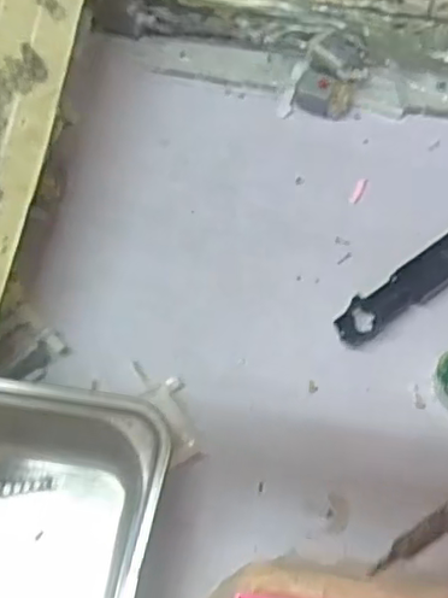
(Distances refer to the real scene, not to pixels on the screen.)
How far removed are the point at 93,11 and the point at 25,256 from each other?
157mm

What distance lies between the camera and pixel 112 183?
1.318ft

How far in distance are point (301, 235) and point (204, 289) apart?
0.056m

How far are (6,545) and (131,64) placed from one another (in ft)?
0.866

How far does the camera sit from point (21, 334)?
36.1 cm

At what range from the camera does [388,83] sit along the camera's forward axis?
0.412 metres

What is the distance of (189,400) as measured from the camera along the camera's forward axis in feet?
1.136

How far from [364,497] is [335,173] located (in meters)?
0.168

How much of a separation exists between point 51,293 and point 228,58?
0.553ft

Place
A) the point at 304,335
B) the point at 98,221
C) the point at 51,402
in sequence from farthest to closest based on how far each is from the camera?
1. the point at 98,221
2. the point at 304,335
3. the point at 51,402

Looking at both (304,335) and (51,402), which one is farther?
(304,335)

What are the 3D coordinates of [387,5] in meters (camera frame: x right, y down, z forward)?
(0.091, -0.162, 0.420)

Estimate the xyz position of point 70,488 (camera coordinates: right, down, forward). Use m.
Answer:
(-0.066, 0.083, 0.334)

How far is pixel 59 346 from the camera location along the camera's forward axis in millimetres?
363

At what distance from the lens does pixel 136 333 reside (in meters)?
0.364

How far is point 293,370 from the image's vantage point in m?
0.349

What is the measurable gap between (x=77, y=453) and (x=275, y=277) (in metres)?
0.123

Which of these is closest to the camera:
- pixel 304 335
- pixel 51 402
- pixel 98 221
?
pixel 51 402

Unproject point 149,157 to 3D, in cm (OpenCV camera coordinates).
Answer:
(-3.8, -7.4, 40.9)

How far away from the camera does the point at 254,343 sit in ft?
1.169

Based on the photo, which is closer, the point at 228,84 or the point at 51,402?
the point at 51,402

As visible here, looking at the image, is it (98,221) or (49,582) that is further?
(98,221)

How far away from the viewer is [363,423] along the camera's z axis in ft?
1.099
